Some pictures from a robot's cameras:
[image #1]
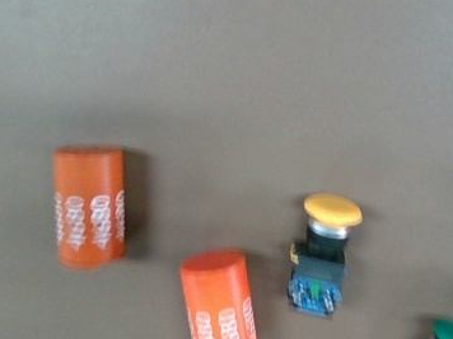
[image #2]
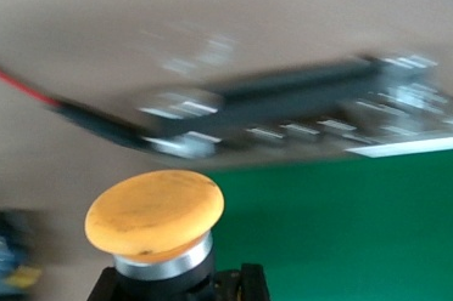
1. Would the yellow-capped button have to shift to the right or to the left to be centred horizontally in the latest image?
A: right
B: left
A
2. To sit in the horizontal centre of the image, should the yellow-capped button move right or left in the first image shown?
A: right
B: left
B
